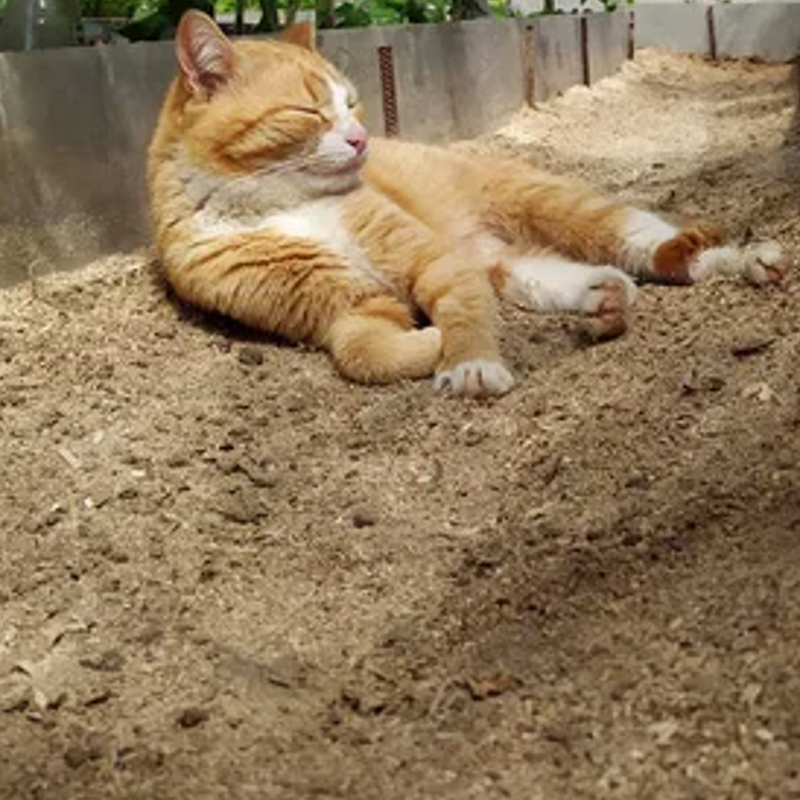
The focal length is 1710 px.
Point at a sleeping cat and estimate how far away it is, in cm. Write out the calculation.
Pixel: (383, 223)
Opposite edges: (150, 153), (781, 275)
Size in the image = sqrt((781 - 150)^2 + (275 - 153)^2) = 643 px
Actual size ≈ 51.8 cm
Distance from the camera = focal length * actual size / size in the image = 1710 * 51.8 / 643 = 137.8 cm
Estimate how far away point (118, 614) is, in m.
0.929
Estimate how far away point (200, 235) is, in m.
1.363
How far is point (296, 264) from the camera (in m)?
1.328
